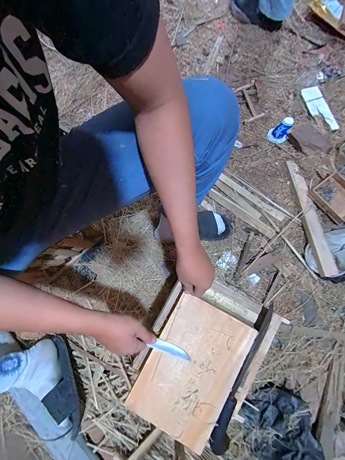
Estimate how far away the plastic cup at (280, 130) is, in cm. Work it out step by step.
Edges: (268, 140), (293, 120)
Actual size ~ 13.3 cm
Size in pixels = sqrt((293 - 268)**2 + (140 - 120)**2) = 32 px
Focal length ~ 200 px
Depth = focal length * actual size / size in pixels = 200 * 13.3 / 32 = 83.1 cm
